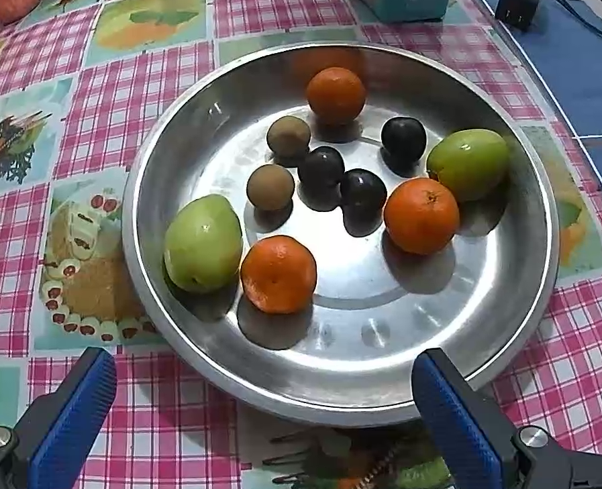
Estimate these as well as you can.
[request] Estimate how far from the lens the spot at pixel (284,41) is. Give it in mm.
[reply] 305 millimeters
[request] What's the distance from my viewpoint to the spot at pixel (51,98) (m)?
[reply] 0.291 meters
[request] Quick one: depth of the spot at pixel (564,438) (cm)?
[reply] 16.2 centimeters
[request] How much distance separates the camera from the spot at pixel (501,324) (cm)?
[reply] 18.1 centimeters
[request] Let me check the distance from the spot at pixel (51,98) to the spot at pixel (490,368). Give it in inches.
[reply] 14.6 inches
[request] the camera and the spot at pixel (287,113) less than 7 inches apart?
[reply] no
